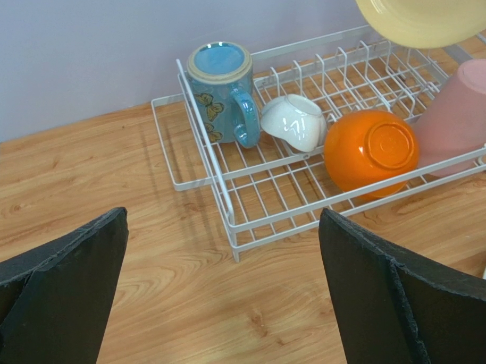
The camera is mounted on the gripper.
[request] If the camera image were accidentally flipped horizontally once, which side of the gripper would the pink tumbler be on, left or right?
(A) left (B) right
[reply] A
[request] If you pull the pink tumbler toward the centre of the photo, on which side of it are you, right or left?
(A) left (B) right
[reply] A
